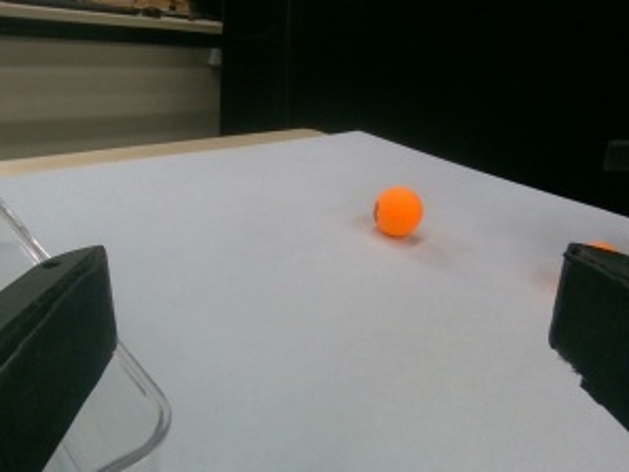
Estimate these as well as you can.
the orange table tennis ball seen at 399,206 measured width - 4 cm
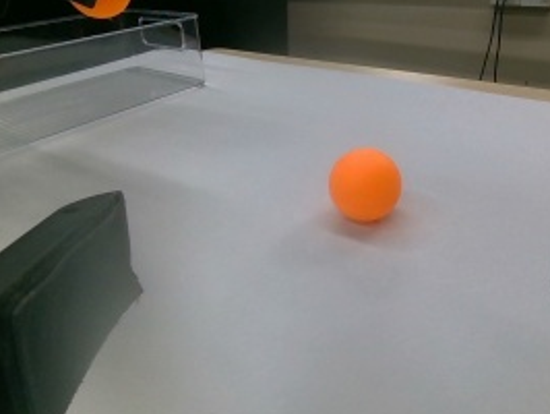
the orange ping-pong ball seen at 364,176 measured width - 4 cm
